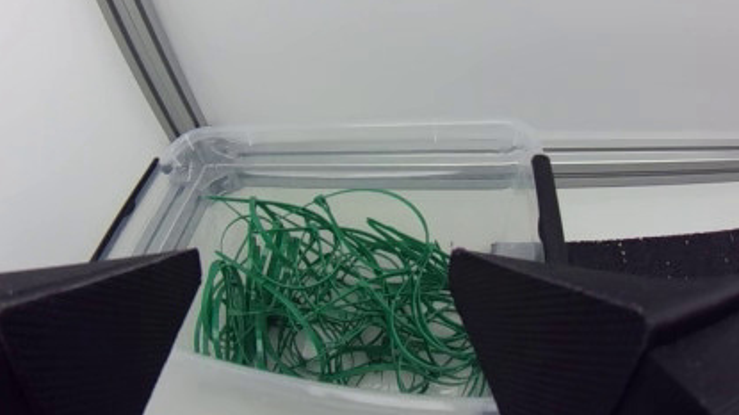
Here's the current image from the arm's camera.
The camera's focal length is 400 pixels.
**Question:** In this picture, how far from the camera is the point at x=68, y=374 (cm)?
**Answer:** 5.0 cm

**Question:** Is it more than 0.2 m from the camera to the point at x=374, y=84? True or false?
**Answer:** true

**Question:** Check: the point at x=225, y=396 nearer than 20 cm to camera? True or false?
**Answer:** false

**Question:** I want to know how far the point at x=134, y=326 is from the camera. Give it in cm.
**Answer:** 7.1 cm

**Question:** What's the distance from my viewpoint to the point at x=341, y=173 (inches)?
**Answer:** 18.3 in

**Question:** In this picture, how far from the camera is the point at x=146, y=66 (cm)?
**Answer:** 38.9 cm

